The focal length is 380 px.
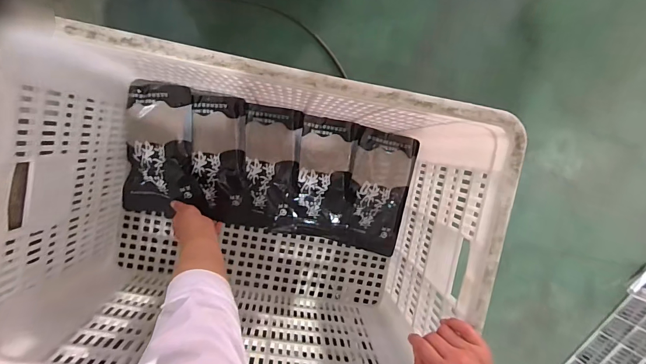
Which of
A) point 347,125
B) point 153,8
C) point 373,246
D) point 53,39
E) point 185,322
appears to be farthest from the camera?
point 153,8

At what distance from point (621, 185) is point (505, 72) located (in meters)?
0.637

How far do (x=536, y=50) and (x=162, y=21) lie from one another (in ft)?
4.222

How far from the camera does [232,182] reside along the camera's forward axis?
2.409 feet

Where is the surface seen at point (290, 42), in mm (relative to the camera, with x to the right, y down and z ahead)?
(-117, -494, 1333)

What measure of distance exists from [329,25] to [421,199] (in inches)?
31.86

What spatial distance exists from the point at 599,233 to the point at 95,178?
5.385ft

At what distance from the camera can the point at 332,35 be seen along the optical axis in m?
1.291

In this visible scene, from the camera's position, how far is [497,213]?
45.9 centimetres

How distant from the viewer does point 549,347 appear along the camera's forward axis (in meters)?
1.420

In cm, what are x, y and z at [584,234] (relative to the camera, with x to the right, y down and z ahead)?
(98.4, 19.6, 141.3)

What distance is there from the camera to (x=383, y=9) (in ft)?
4.075

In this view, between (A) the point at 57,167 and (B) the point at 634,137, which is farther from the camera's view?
(B) the point at 634,137

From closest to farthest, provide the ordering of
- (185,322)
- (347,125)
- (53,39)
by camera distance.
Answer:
(185,322) → (53,39) → (347,125)

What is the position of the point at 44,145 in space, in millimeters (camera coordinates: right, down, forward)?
(-365, -48, 491)

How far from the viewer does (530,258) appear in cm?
138.8

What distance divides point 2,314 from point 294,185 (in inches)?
18.44

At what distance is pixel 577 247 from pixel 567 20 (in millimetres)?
829

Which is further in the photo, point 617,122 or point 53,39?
point 617,122

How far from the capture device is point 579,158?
53.95 inches

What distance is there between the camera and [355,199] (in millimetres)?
763

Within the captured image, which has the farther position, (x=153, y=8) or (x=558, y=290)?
(x=558, y=290)

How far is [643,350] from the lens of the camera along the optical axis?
1249 mm
